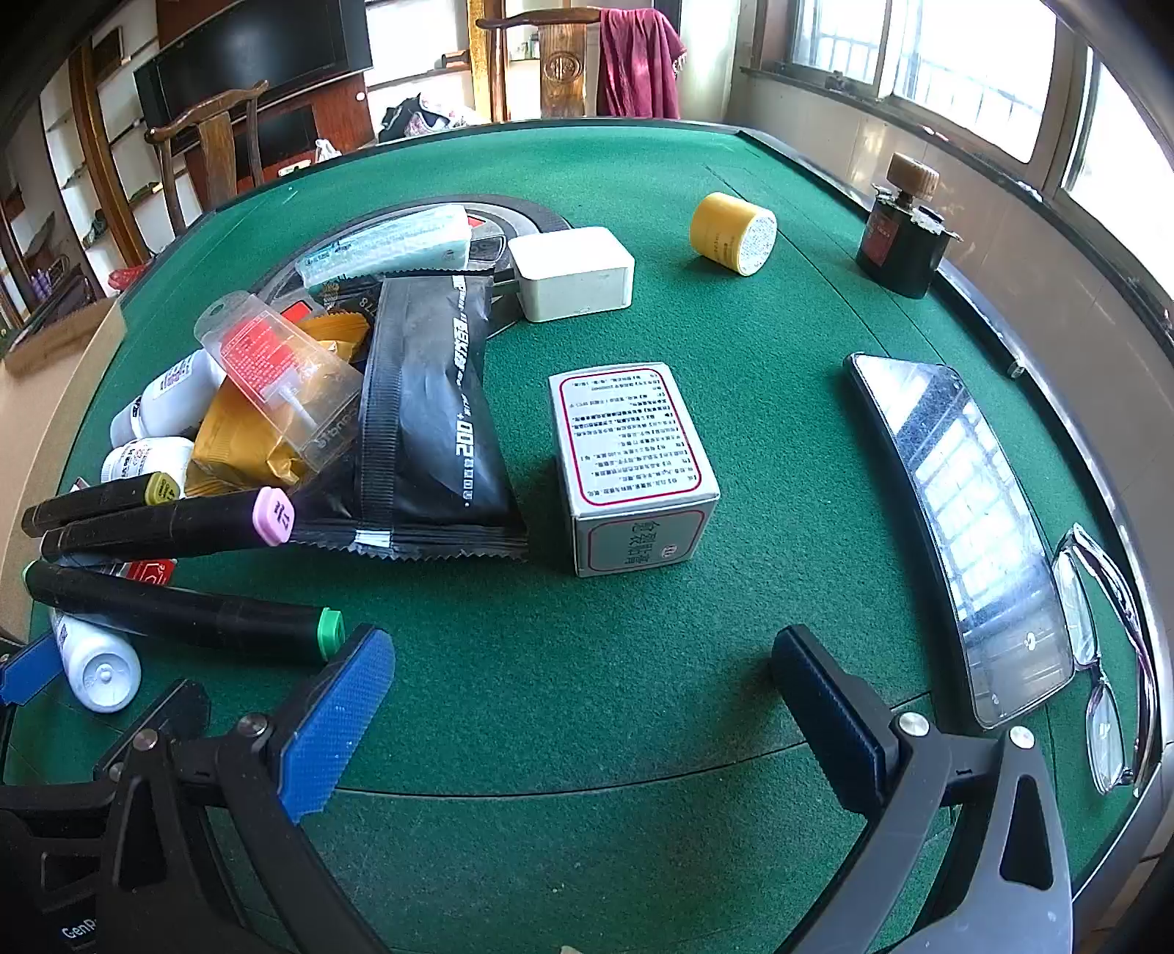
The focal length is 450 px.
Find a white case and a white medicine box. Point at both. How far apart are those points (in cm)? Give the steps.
White case: pixel (573, 272), depth ≈ 17.1 cm
White medicine box: pixel (632, 463), depth ≈ 10.5 cm
Offset in the image plane ≈ 8.7 cm
Depth offset = 17.1 - 10.5 = 6.6 cm
Distance = sqrt(offset in the image plane^2 + depth offset^2) = sqrt(8.7^2 + 6.6^2) = 10.9 cm
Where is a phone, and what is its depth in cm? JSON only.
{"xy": [962, 529], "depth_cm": 12.0}
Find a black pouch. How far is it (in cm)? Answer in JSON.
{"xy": [434, 412], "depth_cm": 11.7}
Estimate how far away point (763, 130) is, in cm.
123.8
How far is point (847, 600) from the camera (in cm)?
11.9
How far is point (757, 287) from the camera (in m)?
0.209
